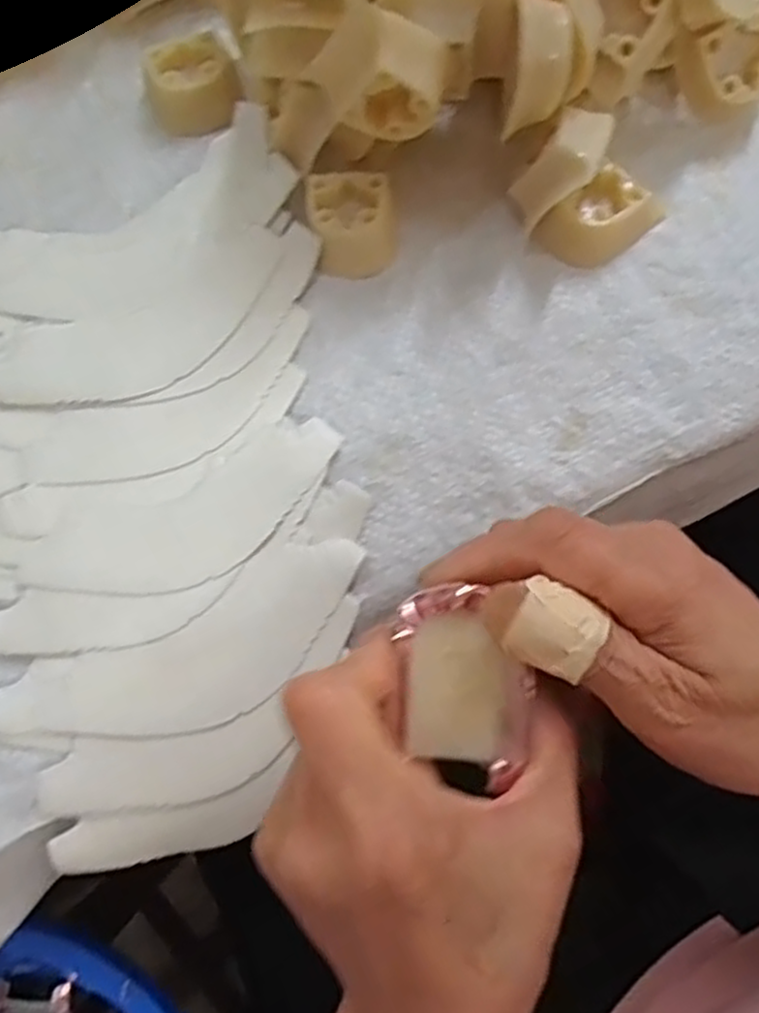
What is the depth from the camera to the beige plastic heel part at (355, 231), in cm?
28.7
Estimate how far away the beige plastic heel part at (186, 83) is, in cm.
30.8
